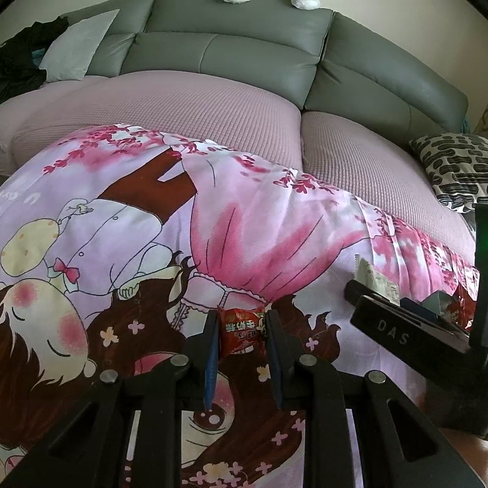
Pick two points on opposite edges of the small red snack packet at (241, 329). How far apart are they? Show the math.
Physical size: about 2.1 cm
Opposite edges: (241, 308), (242, 351)
Apparent size = sqrt((242 - 241)^2 + (351 - 308)^2) = 43 px
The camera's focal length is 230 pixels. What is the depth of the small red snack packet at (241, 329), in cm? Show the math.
Depth = focal length * physical size / apparent size = 230 * 2.1 / 43 = 11.2 cm
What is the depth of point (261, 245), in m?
0.20
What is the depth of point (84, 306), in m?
0.13
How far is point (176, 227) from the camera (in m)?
0.19
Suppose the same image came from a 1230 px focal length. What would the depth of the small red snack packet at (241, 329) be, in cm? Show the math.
Depth = focal length * physical size / apparent size = 1230 * 2.1 / 43 = 60.1 cm
